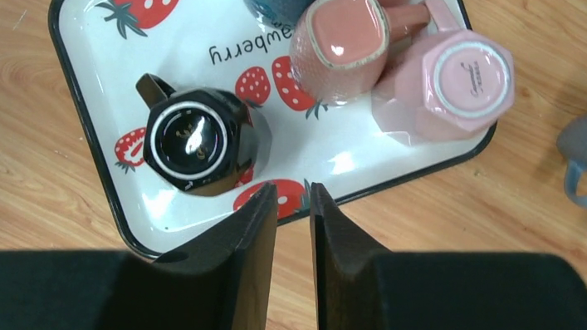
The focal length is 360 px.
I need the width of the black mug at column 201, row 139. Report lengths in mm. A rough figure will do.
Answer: 73 mm
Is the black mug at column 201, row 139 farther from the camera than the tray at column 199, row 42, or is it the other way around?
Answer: the tray
